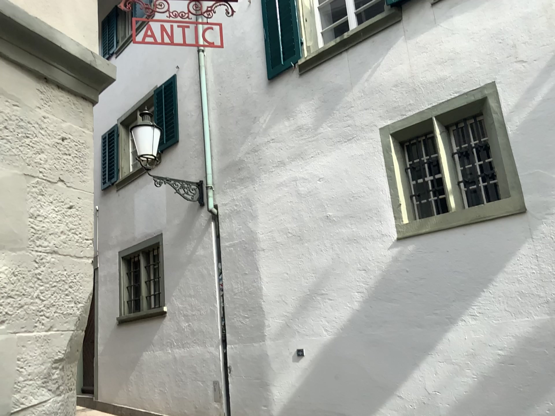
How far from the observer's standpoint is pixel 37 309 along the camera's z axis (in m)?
1.70

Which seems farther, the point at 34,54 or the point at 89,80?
the point at 89,80

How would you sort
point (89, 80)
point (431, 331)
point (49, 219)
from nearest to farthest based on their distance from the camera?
1. point (49, 219)
2. point (89, 80)
3. point (431, 331)

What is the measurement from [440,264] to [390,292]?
0.63 meters

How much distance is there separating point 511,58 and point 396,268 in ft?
7.67

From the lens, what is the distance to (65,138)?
1.96m

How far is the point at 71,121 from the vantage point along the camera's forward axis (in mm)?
2025

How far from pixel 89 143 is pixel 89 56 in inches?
15.2

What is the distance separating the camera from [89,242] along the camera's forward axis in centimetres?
195

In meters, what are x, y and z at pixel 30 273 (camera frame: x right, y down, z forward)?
(-0.89, 0.24, 1.71)

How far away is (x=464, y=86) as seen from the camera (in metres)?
4.70

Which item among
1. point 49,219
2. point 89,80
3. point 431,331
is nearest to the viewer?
point 49,219

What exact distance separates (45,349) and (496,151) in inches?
163

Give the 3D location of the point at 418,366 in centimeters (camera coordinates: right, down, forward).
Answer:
(146, 158, 463)

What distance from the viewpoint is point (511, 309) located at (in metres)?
4.11

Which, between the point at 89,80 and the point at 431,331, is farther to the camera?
the point at 431,331

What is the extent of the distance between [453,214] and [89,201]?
144 inches

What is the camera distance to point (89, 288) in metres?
1.92

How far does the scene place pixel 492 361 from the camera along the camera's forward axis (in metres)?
4.16

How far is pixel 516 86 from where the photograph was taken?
434cm

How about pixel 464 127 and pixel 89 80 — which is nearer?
pixel 89 80

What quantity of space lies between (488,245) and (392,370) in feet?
5.33

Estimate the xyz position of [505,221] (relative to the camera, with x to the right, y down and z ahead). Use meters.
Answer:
(2.13, 0.12, 4.25)
